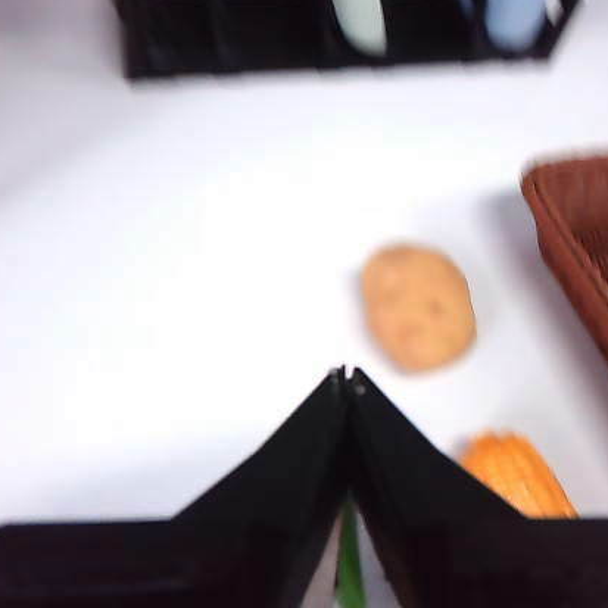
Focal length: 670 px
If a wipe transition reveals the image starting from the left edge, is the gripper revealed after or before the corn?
Before.
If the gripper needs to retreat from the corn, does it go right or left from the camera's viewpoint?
Left.
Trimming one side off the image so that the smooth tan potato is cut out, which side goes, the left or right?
Right.
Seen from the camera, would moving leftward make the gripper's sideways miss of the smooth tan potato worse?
Yes.
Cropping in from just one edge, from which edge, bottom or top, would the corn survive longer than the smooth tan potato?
Top.
